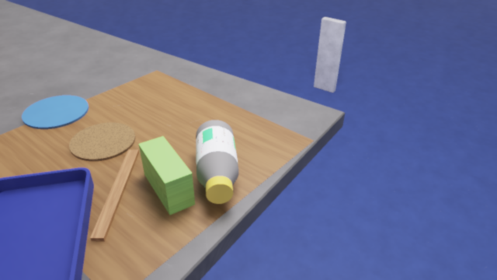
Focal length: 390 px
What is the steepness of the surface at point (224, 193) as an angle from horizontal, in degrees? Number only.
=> 90
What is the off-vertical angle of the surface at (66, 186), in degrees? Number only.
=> 88
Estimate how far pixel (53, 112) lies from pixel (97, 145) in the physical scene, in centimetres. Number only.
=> 12.9
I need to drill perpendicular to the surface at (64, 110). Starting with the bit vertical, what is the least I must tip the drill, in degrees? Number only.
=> 0
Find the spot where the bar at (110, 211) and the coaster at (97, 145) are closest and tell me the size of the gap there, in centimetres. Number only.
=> 0.5
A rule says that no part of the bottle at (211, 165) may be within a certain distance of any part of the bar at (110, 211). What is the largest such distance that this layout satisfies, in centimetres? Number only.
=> 8.1
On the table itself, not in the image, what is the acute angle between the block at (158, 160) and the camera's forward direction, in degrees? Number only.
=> 33
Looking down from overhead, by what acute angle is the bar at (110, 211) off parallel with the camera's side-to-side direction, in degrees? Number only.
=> 90
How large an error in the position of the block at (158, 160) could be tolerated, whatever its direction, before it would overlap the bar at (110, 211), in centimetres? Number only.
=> 1.7
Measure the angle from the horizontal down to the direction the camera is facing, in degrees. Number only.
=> 35
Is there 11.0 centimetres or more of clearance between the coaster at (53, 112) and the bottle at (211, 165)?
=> yes
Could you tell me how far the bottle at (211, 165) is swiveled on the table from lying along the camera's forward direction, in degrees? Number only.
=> 7
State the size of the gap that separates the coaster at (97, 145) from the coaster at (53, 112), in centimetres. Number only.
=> 3.3
